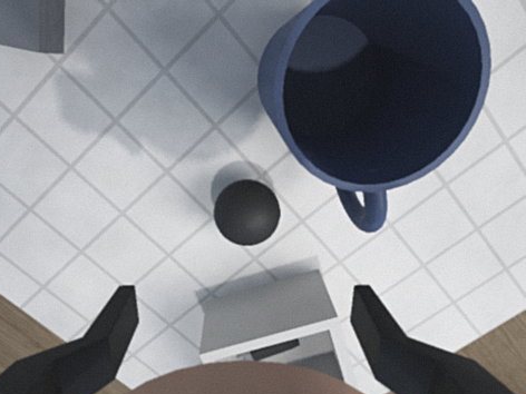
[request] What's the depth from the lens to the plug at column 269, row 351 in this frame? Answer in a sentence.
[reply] The plug at column 269, row 351 sits 0.29 metres from the camera.
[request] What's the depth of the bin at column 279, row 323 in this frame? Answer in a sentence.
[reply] The bin at column 279, row 323 sits 0.24 metres from the camera.
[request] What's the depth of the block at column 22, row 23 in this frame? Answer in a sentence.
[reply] The block at column 22, row 23 sits 0.19 metres from the camera.
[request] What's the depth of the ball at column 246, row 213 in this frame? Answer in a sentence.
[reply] The ball at column 246, row 213 sits 0.21 metres from the camera.
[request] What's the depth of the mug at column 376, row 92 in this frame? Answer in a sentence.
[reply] The mug at column 376, row 92 sits 0.22 metres from the camera.
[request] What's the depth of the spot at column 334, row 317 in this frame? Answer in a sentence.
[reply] The spot at column 334, row 317 sits 0.22 metres from the camera.
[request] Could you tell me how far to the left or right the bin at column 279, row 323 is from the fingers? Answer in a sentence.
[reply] With respect to the gripper tips, the lateral displacement of the bin at column 279, row 323 is 0.02 metres right.
